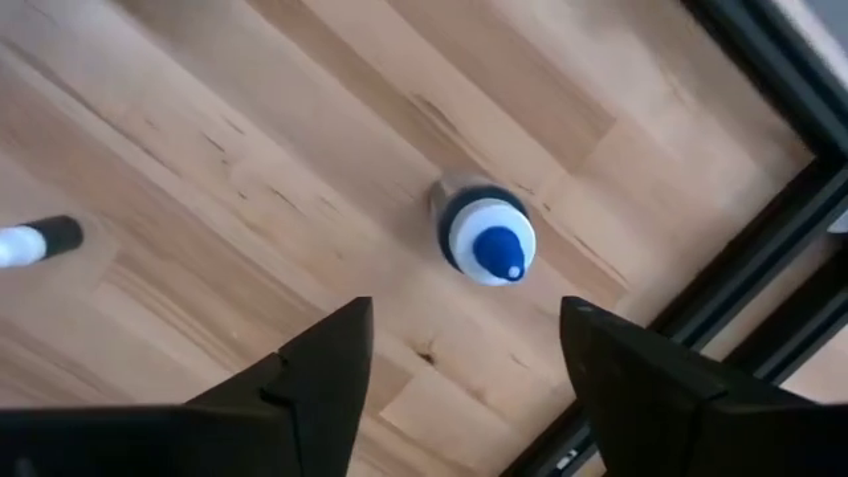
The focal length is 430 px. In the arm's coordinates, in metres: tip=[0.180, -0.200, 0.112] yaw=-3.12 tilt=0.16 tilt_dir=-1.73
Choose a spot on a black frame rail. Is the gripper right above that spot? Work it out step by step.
Black frame rail: at (782, 199)
Going straight down, the gripper lands at: (458, 276)
Offset right in the image: about 0.183 m
Offset up in the image: about 0.016 m
Image right, in the arm's axes = (cos(yaw), sin(yaw)) = (cos(-3.12), sin(-3.12)) = (-1.000, -0.022)
Image up, in the arm's axes = (-sin(yaw), cos(yaw)) = (0.022, -1.000)
Move = offset right * image right + offset up * image up = 0.183 * (-1.000, -0.022) + 0.016 * (0.022, -1.000) = (-0.183, -0.020) m
Goal = tip + move = (0.180, -0.200) + (-0.183, -0.020) = (-0.003, -0.220) m
Length of the move = sqrt((-0.183)^2 + (-0.020)^2) = 0.184 m
Lined up (within 0.02 m)? 0.184 >= 0.02, so no
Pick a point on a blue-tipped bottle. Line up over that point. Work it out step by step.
Blue-tipped bottle: at (486, 236)
Going straight down, the gripper lands at: (458, 276)
Offset right in the image: about 0.008 m
Offset up in the image: about 0.015 m
Image right, in the arm's axes = (cos(yaw), sin(yaw)) = (cos(-3.12), sin(-3.12)) = (-1.000, -0.022)
Image up, in the arm's axes = (-sin(yaw), cos(yaw)) = (0.022, -1.000)
Move = offset right * image right + offset up * image up = 0.008 * (-1.000, -0.022) + 0.015 * (0.022, -1.000) = (-0.008, -0.015) m
Goal = tip + move = (0.180, -0.200) + (-0.008, -0.015) = (0.172, -0.215) m
Length of the move = sqrt((-0.008)^2 + (-0.015)^2) = 0.017 m
Already lined up (within 0.02 m)? 0.017 < 0.02, so yes
